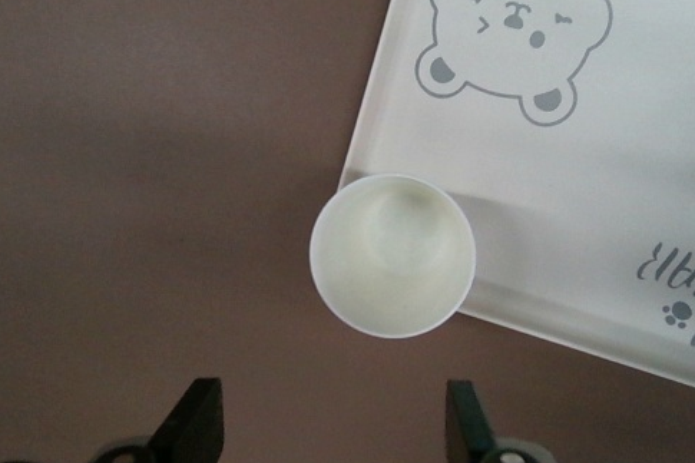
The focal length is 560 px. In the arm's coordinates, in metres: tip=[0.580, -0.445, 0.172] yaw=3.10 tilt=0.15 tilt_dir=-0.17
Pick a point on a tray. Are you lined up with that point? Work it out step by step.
Tray: at (609, 98)
Where the gripper would land: (375, 333)
Offset right in the picture ≈ 0.123 m
Offset up in the picture ≈ 0.113 m
Picture right, in the arm's axes = (cos(yaw), sin(yaw)) = (cos(3.10), sin(3.10)) = (-0.999, 0.042)
Picture up, in the arm's axes = (-sin(yaw), cos(yaw)) = (-0.042, -0.999)
Move = offset right × picture right + offset up × picture up = 0.123 × (-0.999, 0.042) + 0.113 × (-0.042, -0.999) = (-0.128, -0.108) m
New position = tip + move = (0.580, -0.445) + (-0.128, -0.108) = (0.452, -0.553) m
Length of the move = √((-0.128)² + (-0.108)²) = 0.167 m
Lined up (within 0.02 m)? 0.167 ≥ 0.02, so no
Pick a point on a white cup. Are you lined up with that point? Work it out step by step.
White cup: at (393, 255)
Where the gripper would land: (375, 333)
Offset right in the picture ≈ 0.000 m
Offset up in the picture ≈ 0.024 m
Picture right, in the arm's axes = (cos(yaw), sin(yaw)) = (cos(3.10), sin(3.10)) = (-0.999, 0.042)
Picture up, in the arm's axes = (-sin(yaw), cos(yaw)) = (-0.042, -0.999)
Move = offset right × picture right + offset up × picture up = 0.000 × (-0.999, 0.042) + 0.024 × (-0.042, -0.999) = (-0.001, -0.024) m
New position = tip + move = (0.580, -0.445) + (-0.001, -0.024) = (0.579, -0.469) m
Length of the move = √((-0.001)² + (-0.024)²) = 0.024 m
Lined up (within 0.02 m)? 0.024 ≥ 0.02, so no
